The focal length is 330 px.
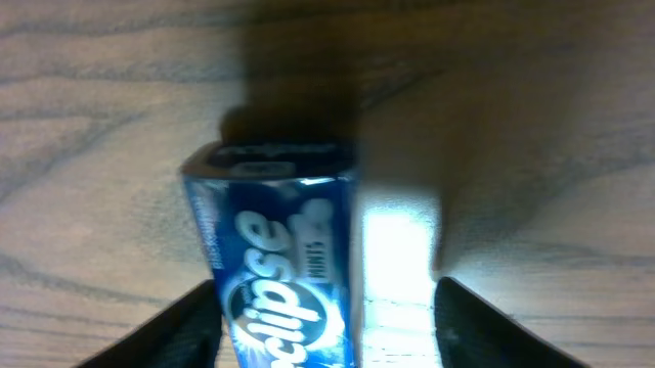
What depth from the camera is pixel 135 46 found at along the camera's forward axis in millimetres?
82

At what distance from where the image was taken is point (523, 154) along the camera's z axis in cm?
7.9

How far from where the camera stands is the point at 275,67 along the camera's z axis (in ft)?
0.260

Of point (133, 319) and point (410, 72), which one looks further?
point (133, 319)

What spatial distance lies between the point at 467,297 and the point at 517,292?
2.9cm

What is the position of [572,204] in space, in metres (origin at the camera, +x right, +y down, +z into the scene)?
(0.063, 0.006, 0.083)

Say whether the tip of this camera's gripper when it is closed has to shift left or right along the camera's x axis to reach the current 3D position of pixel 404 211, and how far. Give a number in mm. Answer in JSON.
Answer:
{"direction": "right", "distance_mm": 22}

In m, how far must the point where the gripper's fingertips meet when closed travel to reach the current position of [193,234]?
0.048

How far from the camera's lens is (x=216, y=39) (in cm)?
7.8

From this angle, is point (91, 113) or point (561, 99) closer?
point (561, 99)

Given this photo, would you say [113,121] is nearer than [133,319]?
Yes

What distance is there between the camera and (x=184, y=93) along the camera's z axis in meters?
0.086

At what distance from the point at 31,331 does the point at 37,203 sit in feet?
0.263

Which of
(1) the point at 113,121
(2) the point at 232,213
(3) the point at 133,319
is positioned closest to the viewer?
(2) the point at 232,213

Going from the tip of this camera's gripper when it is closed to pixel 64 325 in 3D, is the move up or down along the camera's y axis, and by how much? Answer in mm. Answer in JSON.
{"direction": "down", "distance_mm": 28}

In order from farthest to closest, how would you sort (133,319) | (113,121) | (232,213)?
(133,319)
(113,121)
(232,213)

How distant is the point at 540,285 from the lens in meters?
0.096

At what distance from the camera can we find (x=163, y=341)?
0.216ft

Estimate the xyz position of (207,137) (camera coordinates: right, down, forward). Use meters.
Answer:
(-0.032, -0.012, 0.090)

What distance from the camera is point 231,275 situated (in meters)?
0.080

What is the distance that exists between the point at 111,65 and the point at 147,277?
0.075 m

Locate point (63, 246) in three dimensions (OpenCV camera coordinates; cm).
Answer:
(-9.5, 2.4, 12.0)

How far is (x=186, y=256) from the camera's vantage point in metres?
0.113

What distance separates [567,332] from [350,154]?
0.091m

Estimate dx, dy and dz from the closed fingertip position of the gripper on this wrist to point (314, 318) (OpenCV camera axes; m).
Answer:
(-0.002, -0.001, -0.013)

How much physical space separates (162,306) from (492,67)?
0.442ft

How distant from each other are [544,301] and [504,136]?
5.5 cm
